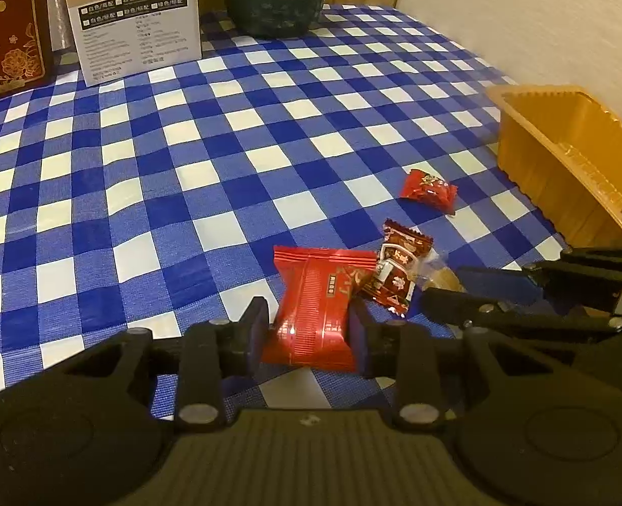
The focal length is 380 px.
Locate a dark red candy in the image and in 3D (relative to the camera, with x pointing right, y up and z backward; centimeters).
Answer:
[398,267], at (4.9, -0.8, -21.1)

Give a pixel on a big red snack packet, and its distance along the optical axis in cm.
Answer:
[316,308], 14.9 cm

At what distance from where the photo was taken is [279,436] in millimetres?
59

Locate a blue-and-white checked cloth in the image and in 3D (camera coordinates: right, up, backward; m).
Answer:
[168,178], at (-0.100, 0.051, -0.249)

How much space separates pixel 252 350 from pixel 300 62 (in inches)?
14.03

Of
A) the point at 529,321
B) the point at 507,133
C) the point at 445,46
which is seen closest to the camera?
the point at 529,321

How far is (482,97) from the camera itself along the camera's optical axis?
38.8 cm

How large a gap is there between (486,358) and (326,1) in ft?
1.980

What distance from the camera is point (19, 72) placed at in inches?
10.91

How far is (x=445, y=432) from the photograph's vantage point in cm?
5.9

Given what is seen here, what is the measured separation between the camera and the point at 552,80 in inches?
15.26

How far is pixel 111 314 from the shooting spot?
185 millimetres

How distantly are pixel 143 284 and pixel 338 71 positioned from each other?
0.301 metres

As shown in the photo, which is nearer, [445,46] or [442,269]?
[442,269]

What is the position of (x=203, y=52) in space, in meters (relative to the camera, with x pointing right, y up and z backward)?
(-0.122, 0.222, -0.366)

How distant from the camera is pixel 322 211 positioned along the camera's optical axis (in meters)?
0.247

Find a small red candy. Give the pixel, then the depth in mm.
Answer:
[428, 188], 253 mm

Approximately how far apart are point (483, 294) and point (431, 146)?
0.522 feet

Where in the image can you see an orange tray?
(571, 157)

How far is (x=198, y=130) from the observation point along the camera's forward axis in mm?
284

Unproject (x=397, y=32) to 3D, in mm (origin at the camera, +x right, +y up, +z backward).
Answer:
(129, 321, -477)

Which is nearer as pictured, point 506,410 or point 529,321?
point 506,410
